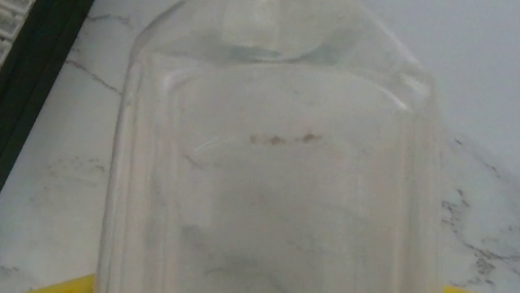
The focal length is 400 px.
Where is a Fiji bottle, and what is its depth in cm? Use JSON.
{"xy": [266, 291], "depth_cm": 11.5}
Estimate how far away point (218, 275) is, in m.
0.11
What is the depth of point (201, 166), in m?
0.11
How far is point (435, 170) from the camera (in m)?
0.12
